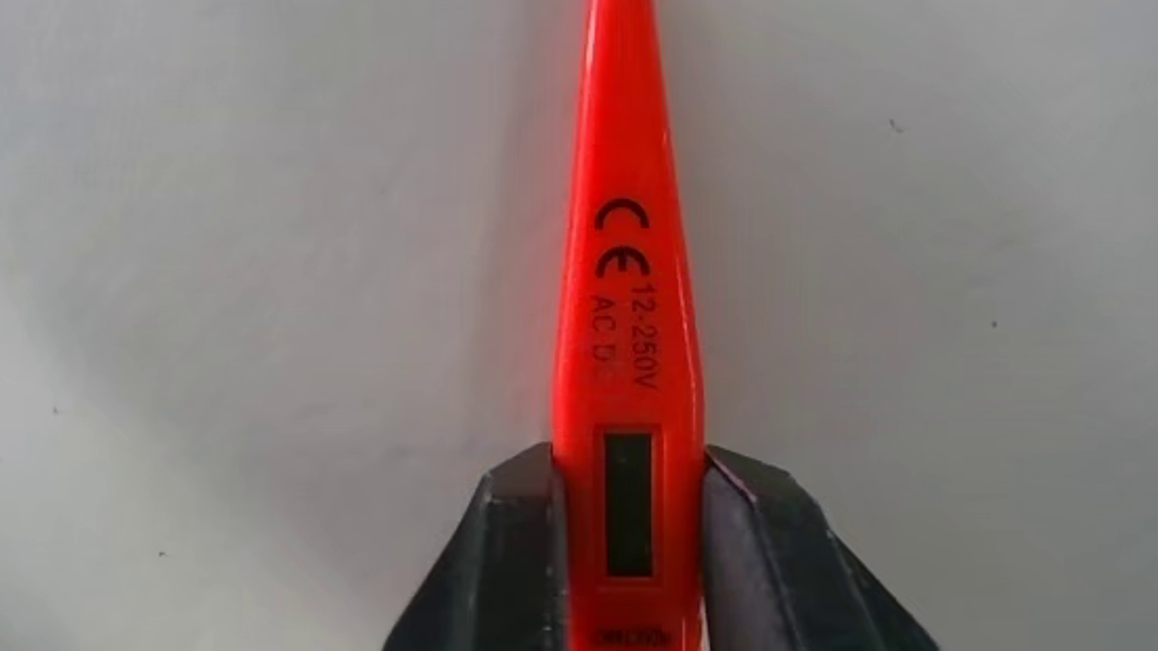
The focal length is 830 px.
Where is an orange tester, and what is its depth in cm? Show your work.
Location: (629, 430)
Edge pixels: (555, 385), (700, 385)
Span in the image = 700 - 555 = 145 px
Real span ≈ 1.6 cm
Distance from the camera = focal length · real span / span in the image = 830 · 1.6 / 145 = 9.2 cm
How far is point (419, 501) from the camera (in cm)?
10.6
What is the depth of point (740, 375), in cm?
10.0
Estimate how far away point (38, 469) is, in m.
0.105
